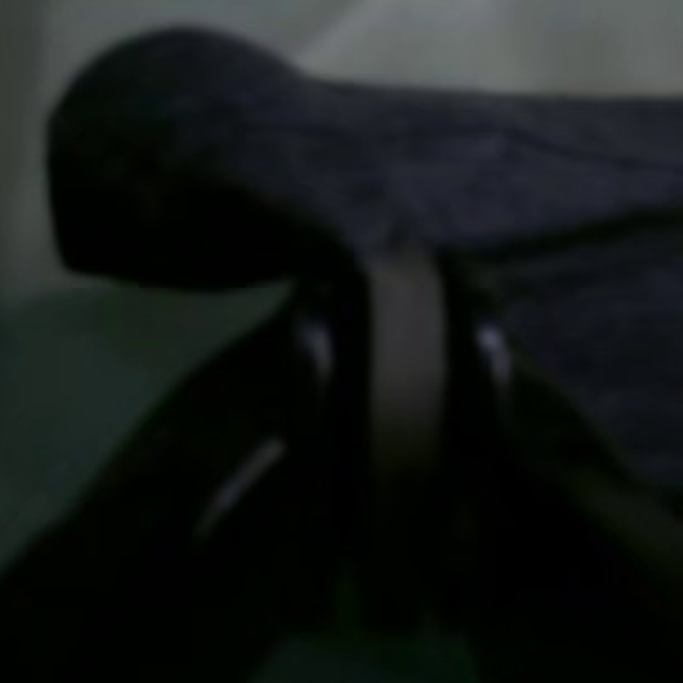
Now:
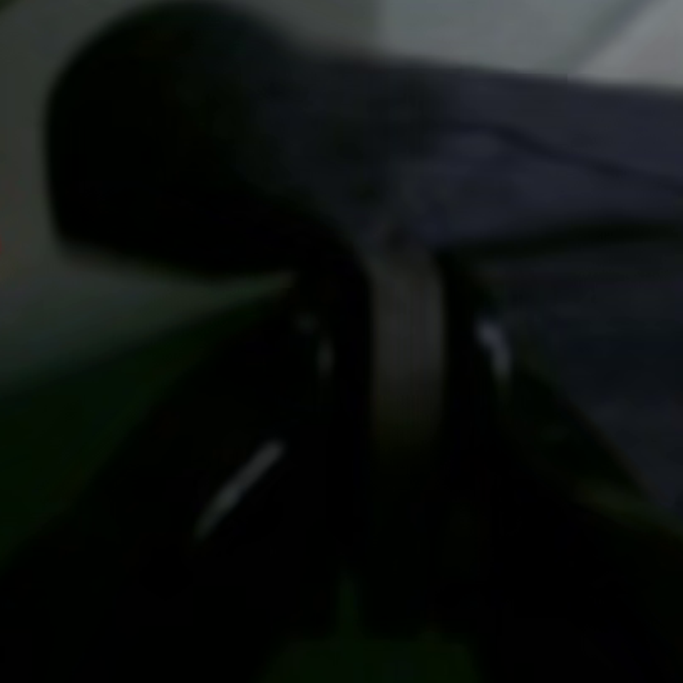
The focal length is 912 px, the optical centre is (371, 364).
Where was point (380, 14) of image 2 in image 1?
out of view
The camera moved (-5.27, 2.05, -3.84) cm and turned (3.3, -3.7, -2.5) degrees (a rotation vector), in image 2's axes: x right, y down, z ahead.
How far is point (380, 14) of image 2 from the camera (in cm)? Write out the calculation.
Match in image 1: out of view, so can't triangulate
Depth by eye ≈ 23.1 cm
